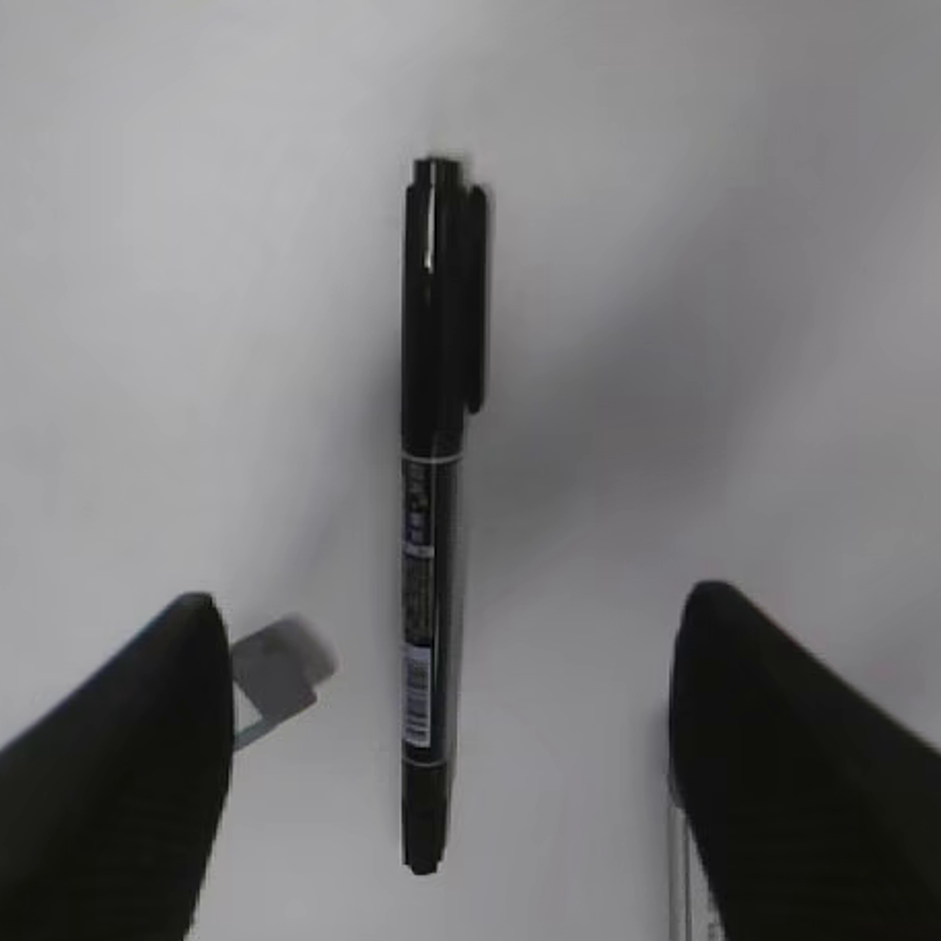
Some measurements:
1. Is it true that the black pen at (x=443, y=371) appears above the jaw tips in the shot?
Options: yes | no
yes
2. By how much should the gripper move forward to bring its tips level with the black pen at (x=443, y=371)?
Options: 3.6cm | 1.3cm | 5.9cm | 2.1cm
5.9cm
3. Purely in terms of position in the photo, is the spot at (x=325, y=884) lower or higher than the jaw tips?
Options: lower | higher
lower
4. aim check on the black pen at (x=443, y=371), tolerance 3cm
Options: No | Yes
Yes
